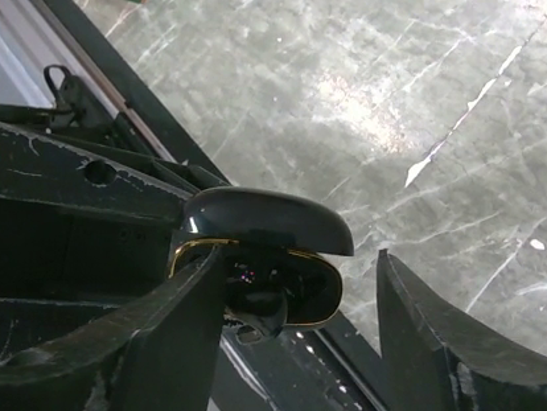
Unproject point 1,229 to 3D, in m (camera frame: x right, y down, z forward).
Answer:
(-0.084, 0.007, 0.168)

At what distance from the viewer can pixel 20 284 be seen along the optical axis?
0.576ft

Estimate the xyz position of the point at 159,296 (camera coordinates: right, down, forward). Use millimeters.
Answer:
(-24, 19, 110)

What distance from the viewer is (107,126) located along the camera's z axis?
51.7cm

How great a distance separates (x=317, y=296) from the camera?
0.160 m

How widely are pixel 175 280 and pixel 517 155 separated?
0.804 ft

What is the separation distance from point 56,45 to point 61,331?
489 mm

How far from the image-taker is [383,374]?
1.199 ft

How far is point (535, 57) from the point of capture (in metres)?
0.285

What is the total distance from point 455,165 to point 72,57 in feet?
1.379

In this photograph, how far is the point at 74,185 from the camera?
0.531ft

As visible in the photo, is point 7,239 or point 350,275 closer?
point 7,239

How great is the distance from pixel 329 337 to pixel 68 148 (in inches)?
11.00

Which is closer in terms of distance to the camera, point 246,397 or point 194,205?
point 194,205

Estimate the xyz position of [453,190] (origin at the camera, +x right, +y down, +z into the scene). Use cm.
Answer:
(11.4, -0.9, 32.1)

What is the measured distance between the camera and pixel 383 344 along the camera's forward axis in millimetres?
132

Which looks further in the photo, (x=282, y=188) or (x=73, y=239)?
(x=282, y=188)

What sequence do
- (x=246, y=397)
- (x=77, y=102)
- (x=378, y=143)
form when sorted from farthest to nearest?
1. (x=77, y=102)
2. (x=246, y=397)
3. (x=378, y=143)

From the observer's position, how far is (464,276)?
1.052 feet

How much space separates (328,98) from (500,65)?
121 mm

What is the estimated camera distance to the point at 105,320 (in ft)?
0.322

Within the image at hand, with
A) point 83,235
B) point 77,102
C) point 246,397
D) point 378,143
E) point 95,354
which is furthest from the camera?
point 77,102

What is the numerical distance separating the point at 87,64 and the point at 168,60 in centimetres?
12.2
